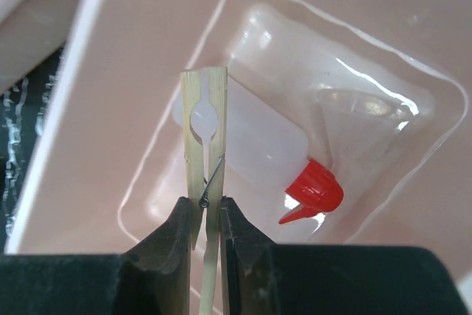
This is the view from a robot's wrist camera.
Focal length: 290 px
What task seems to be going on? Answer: Moving a clothespin at a bin
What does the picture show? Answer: A dark gripper holds a wooden clothespin above a pale bin containing translucent plastic items and a red piece.
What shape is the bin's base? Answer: Rectangular with rounded corners
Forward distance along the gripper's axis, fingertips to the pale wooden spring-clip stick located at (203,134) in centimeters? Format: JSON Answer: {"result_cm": 1.4}
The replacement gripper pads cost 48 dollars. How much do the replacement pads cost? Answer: 48 dollars
